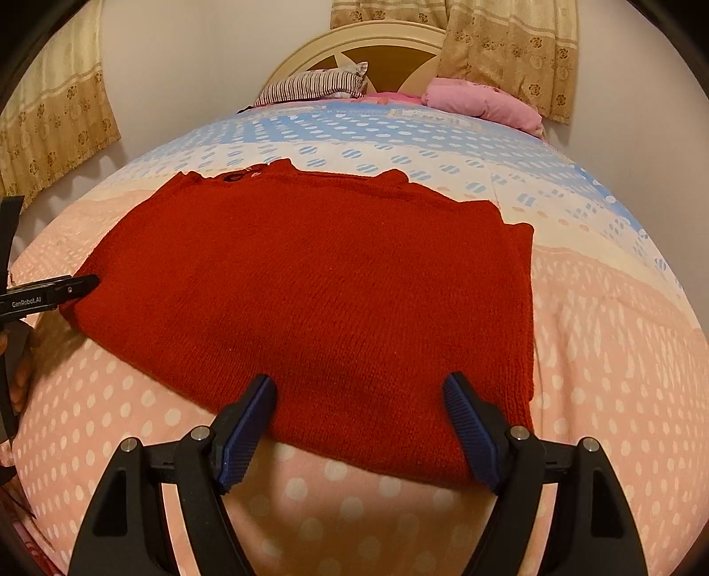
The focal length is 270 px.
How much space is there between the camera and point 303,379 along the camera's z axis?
0.11 m

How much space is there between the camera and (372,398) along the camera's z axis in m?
0.11

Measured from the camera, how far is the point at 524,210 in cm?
25.6

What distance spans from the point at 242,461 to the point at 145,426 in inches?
2.98

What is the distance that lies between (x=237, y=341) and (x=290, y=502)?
0.255ft

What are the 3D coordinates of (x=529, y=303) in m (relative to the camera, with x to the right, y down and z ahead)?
(0.101, -0.001, 0.137)

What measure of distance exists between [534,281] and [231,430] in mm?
213

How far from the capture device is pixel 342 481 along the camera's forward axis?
0.09 metres

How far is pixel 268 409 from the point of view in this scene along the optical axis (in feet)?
0.32

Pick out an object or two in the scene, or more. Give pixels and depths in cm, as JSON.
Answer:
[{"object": "sweater", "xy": [309, 288], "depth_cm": 14.4}]

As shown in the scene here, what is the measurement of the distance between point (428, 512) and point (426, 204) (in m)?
0.22

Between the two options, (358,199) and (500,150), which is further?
(500,150)

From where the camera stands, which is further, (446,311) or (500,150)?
(500,150)

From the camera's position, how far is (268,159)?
1.167 feet

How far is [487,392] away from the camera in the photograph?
0.10 m

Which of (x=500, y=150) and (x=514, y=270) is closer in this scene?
(x=514, y=270)

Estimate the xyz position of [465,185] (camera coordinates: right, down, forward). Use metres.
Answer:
(0.131, -0.145, 0.291)

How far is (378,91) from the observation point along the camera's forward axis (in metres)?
1.27
